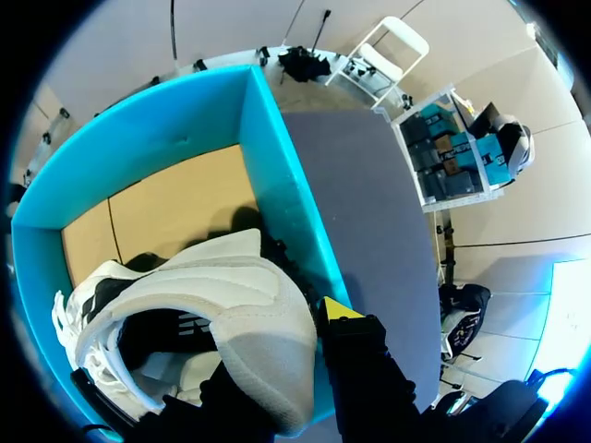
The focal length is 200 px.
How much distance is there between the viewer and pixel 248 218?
0.23m

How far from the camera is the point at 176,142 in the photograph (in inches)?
6.34

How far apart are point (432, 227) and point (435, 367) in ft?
4.79

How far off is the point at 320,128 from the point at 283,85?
124.3 centimetres

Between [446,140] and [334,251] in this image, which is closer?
[334,251]

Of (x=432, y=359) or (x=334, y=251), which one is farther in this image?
(x=432, y=359)

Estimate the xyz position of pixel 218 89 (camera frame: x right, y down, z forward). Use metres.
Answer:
(-0.075, -0.114, 0.118)

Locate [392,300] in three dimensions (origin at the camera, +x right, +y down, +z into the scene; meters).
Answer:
(0.154, 0.135, 0.314)

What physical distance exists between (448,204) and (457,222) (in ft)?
1.88

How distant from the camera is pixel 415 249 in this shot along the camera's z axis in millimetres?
348

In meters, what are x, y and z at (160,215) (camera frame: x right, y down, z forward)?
(-0.184, -0.014, 0.190)

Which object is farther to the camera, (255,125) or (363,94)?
(363,94)

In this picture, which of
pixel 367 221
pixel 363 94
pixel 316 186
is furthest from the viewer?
pixel 363 94

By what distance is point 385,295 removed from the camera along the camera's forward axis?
0.31 metres

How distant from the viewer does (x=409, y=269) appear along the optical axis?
0.34 m

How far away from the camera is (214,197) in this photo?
21.9 centimetres

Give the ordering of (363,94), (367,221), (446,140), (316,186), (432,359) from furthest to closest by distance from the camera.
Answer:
1. (363,94)
2. (446,140)
3. (432,359)
4. (367,221)
5. (316,186)

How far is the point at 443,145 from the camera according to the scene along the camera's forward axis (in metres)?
1.04

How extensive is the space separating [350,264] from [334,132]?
0.22 meters

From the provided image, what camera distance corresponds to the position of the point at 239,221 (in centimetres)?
22.9

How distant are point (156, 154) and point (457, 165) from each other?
1.47 meters

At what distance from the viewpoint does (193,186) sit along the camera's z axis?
209mm

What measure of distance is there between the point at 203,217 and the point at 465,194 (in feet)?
4.70
